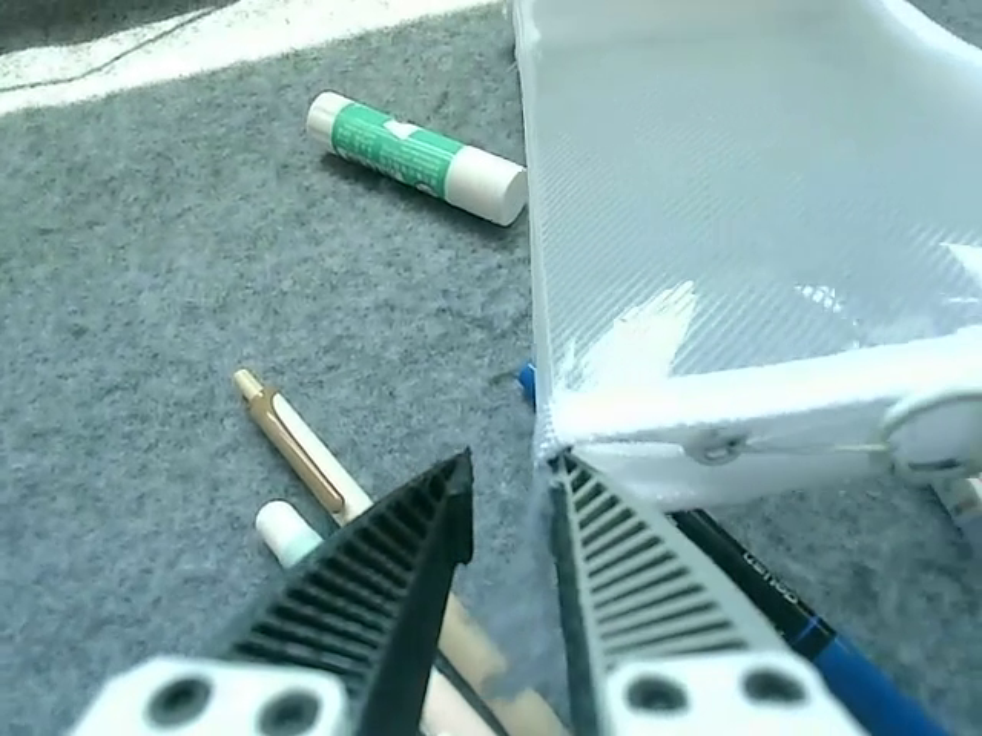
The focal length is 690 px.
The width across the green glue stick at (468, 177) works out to 0.019 m.
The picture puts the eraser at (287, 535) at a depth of 0.182 m.
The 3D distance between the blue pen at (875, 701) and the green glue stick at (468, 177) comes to 0.175 m.
